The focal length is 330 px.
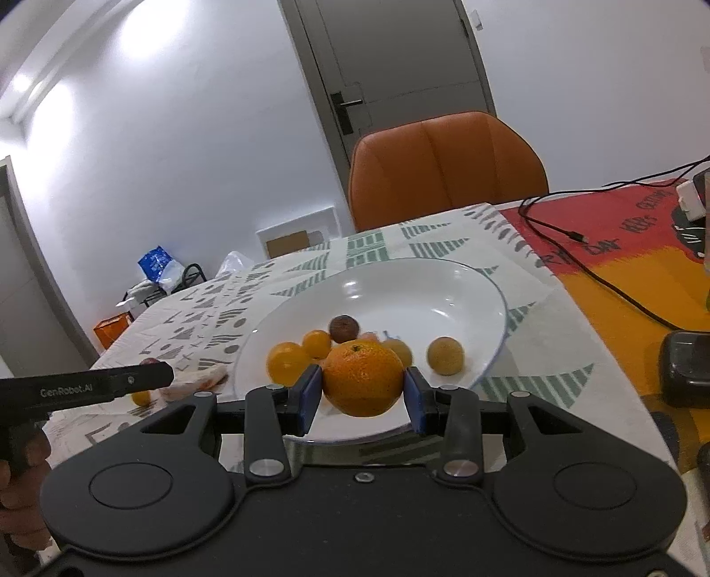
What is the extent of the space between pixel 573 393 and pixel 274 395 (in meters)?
0.17

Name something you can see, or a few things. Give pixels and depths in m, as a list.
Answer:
- white plate [443,293]: 0.275 m
- orange [363,378]: 0.118 m

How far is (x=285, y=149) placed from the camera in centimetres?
157.8

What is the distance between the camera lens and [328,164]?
5.300 ft

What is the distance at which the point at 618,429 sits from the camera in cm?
13.1

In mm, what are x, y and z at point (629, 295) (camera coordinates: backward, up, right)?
(-223, -2, 233)

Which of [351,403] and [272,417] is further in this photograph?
[351,403]

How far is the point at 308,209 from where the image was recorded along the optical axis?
5.669 feet

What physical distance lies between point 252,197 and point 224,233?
283 millimetres

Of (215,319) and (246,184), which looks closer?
(215,319)

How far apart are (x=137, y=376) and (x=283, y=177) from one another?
1.66 meters

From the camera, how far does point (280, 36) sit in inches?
50.33

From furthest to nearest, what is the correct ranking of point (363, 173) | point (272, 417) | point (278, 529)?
1. point (363, 173)
2. point (272, 417)
3. point (278, 529)

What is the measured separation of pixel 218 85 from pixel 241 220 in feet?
2.61

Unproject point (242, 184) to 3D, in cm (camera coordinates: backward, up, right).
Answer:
(-166.6, 59.4, -67.3)

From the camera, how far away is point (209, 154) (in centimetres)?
157.5

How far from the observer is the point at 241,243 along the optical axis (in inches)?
71.85

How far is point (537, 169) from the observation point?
0.66 metres
